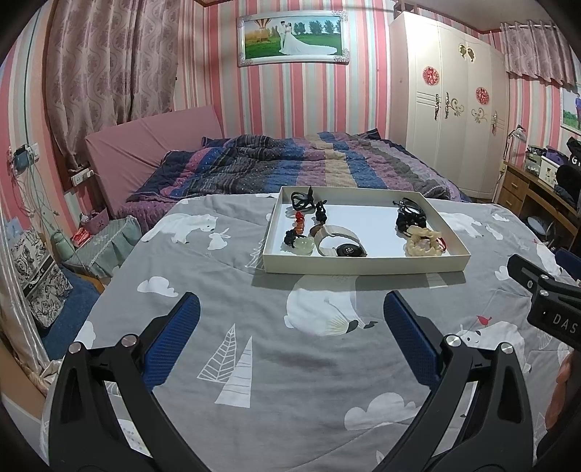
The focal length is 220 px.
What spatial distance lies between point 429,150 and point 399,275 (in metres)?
2.422

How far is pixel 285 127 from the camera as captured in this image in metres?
2.676

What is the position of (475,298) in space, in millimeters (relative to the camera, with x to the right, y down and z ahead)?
(283, 101, 242)

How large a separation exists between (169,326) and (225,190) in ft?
3.884

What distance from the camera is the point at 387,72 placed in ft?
6.861

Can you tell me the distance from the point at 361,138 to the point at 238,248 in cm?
255.4

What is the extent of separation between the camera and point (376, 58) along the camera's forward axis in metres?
2.011

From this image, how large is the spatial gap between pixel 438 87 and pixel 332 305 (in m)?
2.610

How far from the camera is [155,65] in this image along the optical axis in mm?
1282

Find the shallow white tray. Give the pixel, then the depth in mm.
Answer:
(362, 264), 295 mm

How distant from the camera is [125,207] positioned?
1.137 meters

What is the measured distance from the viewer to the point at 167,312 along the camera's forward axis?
0.819 ft

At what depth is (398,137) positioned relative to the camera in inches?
88.21

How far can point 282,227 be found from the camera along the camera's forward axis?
418 millimetres

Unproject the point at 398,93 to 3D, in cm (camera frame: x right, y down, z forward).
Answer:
(124.8, -159.3, 199.1)

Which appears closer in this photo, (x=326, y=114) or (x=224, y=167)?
(x=224, y=167)

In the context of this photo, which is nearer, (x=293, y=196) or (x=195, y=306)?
(x=195, y=306)

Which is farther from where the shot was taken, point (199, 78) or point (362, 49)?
point (199, 78)
